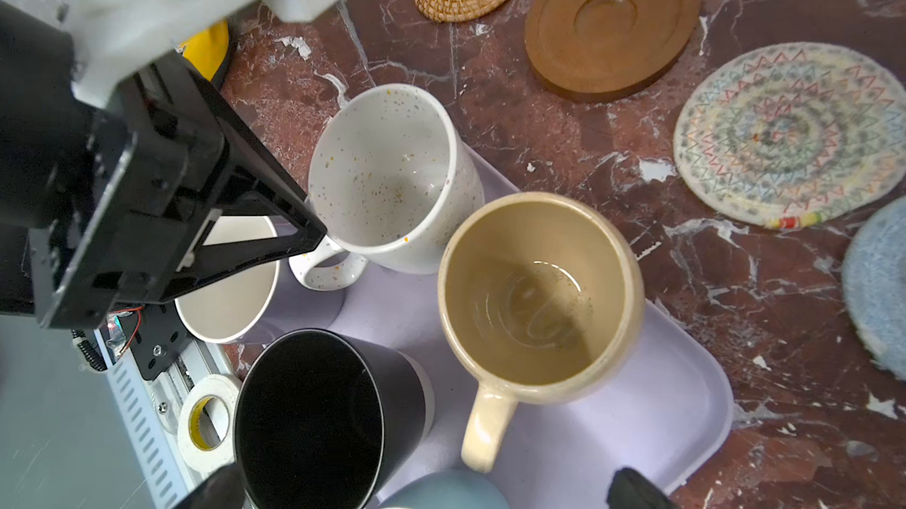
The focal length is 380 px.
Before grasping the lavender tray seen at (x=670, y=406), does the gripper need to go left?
no
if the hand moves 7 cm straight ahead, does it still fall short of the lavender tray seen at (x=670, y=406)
yes
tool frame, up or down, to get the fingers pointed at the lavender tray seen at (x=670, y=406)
down
